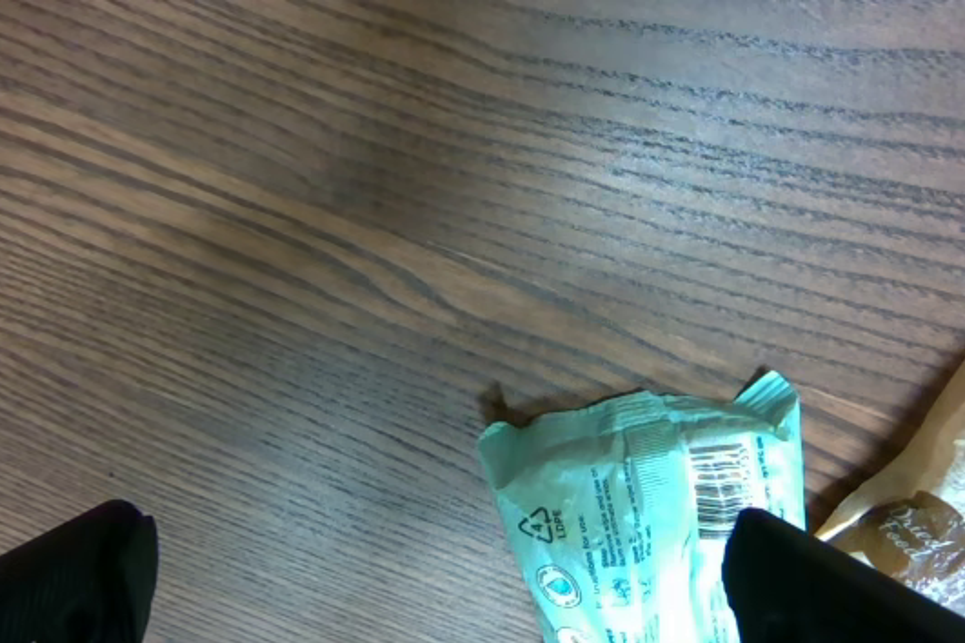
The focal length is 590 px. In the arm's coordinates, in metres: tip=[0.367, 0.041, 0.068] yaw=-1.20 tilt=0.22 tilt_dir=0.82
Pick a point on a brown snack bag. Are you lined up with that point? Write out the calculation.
Brown snack bag: at (922, 520)
Where the gripper would land: (451, 381)
Offset right in the picture: about 0.117 m
Offset up in the picture: about -0.024 m
Picture right, in the arm's axes = (cos(yaw), sin(yaw)) = (cos(-1.20), sin(-1.20)) = (0.362, -0.932)
Picture up, in the arm's axes = (-sin(yaw), cos(yaw)) = (0.932, 0.362)
Move = offset right * picture right + offset up * picture up = 0.117 * (0.362, -0.932) + (-0.024) * (0.932, 0.362) = (0.020, -0.118) m
Goal = tip + move = (0.367, 0.041) + (0.020, -0.118) = (0.387, -0.077) m
Distance to move = sqrt(0.020^2 + (-0.118)^2) = 0.120 m
Lined up (within 0.02 m)? 0.120 >= 0.02, so no
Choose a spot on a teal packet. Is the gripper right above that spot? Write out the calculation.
Teal packet: at (627, 478)
Where the gripper would land: (451, 381)
Offset right in the picture: about 0.046 m
Offset up in the picture: about -0.016 m
Picture right, in the arm's axes = (cos(yaw), sin(yaw)) = (cos(-1.20), sin(-1.20)) = (0.362, -0.932)
Picture up, in the arm's axes = (-sin(yaw), cos(yaw)) = (0.932, 0.362)
Move = offset right * picture right + offset up * picture up = 0.046 * (0.362, -0.932) + (-0.016) * (0.932, 0.362) = (0.002, -0.049) m
Goal = tip + move = (0.367, 0.041) + (0.002, -0.049) = (0.369, -0.008) m
Distance to move = sqrt(0.002^2 + (-0.049)^2) = 0.049 m
Lined up (within 0.02 m)? 0.049 >= 0.02, so no
